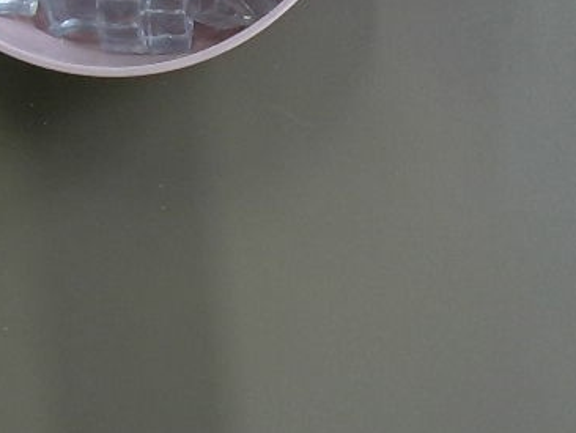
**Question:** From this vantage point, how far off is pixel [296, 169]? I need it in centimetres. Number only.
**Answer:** 37.6

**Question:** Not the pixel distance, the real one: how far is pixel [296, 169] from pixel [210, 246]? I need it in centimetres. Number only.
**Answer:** 6.0

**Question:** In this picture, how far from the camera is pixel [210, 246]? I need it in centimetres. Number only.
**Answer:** 38.1

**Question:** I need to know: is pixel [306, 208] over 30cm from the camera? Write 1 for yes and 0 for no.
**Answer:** 1

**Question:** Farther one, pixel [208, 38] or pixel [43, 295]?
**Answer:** pixel [43, 295]

